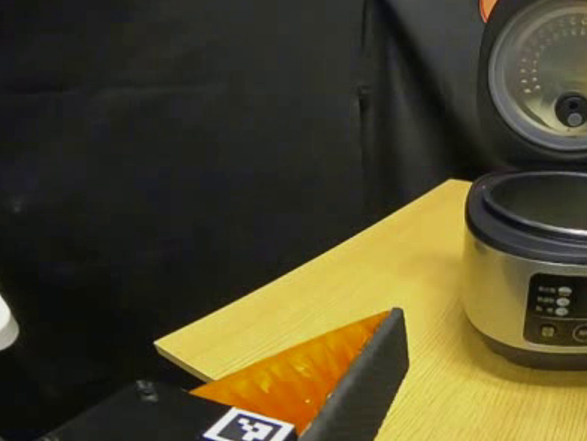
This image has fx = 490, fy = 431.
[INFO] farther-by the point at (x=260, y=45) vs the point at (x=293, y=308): 40.1 cm.
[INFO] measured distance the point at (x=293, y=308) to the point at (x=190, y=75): 55.3 cm.
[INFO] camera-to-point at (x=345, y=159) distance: 111.6 cm.
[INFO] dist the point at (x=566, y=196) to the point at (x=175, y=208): 71.8 cm.
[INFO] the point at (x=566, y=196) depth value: 38.9 cm.
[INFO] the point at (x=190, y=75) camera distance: 84.8 cm.
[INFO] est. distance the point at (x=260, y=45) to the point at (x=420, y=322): 68.8 cm.
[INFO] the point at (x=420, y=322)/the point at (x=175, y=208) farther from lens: The point at (x=175, y=208).
